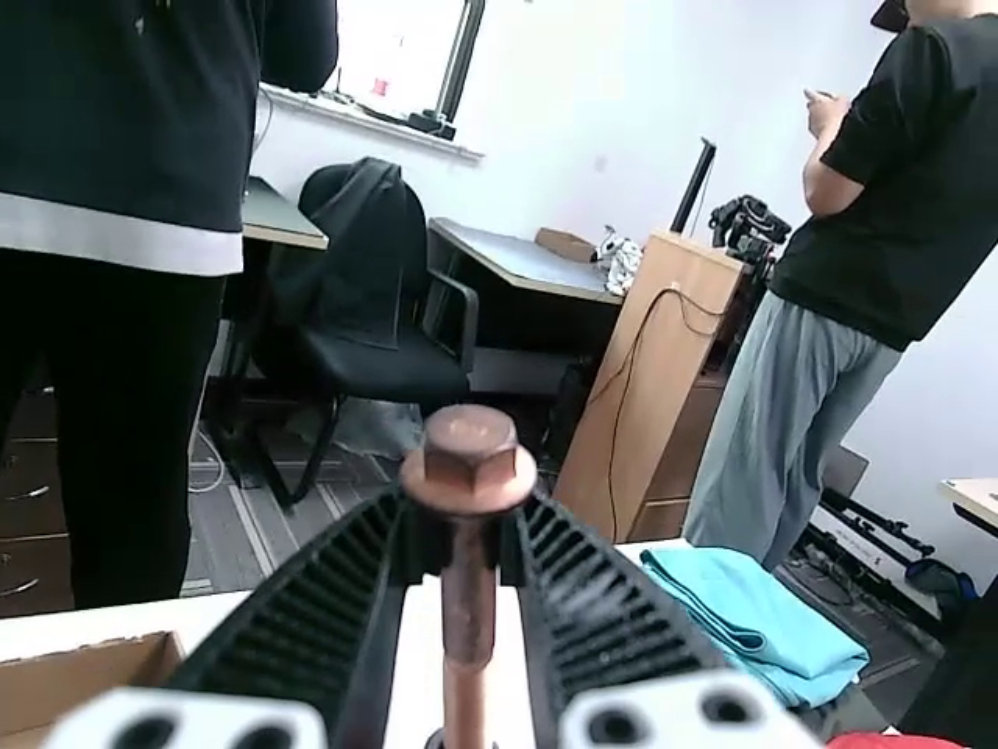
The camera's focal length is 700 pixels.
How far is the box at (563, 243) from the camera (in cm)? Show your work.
Physical size ≈ 23.0 cm
Edges: (539, 233), (592, 256)
Apparent size = √((592 − 539)² + (256 − 233)²) = 58 px
Distance from the camera = focal length × physical size ÷ apparent size = 700 × 23.0 ÷ 58 = 277.6 cm
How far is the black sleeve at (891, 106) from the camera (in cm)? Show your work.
Physical size ≈ 15.5 cm
Edges: (865, 89), (931, 131)
Apparent size = √((931 − 865)² + (131 − 89)²) = 78 px
Distance from the camera = focal length × physical size ÷ apparent size = 700 × 15.5 ÷ 78 = 139.1 cm
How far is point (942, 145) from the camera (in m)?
1.40
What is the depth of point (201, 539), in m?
1.73
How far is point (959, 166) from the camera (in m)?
1.40
